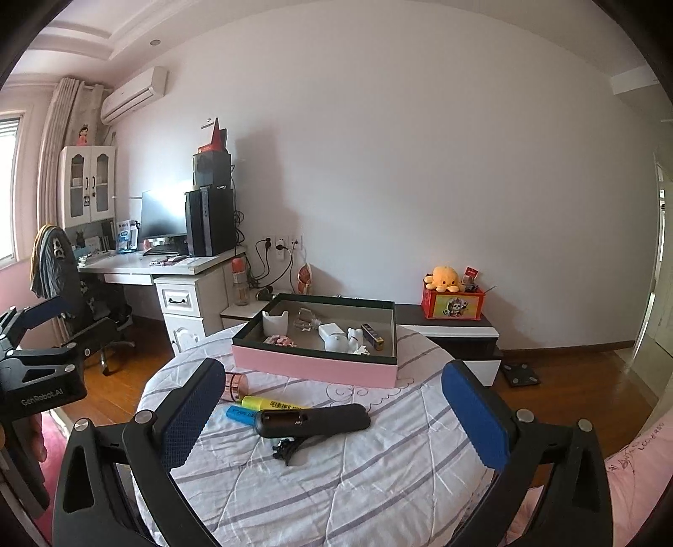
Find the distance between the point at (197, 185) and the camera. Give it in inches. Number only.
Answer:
47.3
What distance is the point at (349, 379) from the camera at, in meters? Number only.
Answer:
0.393
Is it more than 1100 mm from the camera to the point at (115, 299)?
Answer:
yes
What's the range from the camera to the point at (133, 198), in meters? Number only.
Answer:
1.625
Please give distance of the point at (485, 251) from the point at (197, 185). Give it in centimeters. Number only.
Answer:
169.1
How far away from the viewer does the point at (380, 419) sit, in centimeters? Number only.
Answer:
31.8
